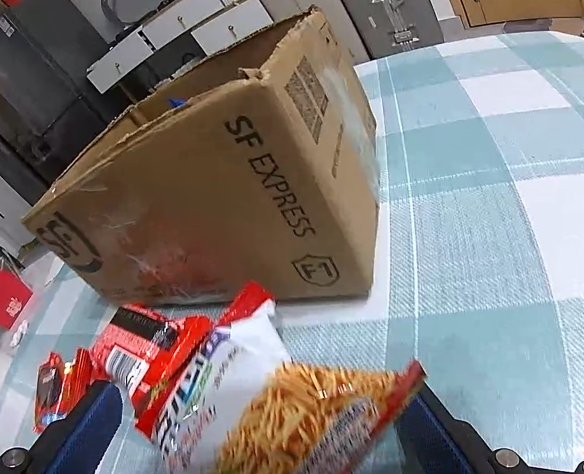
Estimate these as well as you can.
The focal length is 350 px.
distance from camera to the spot at pixel (x=422, y=75) (centimeters)? Just the number.
Answer: 32.7
distance from camera to the spot at pixel (x=121, y=440) (centimeters)? Just the number.
Answer: 17.2
distance from camera to the spot at pixel (x=145, y=119) (centimeters)? Just the number.
Answer: 31.5
distance from camera to the spot at pixel (x=21, y=346) (centimeters)? Just the number.
Answer: 34.7
distance from camera to the spot at pixel (x=469, y=391) (centimeters)? Just the number.
Answer: 11.7
distance from camera to the spot at pixel (x=494, y=410) (centimeters)? Just the number.
Answer: 10.6
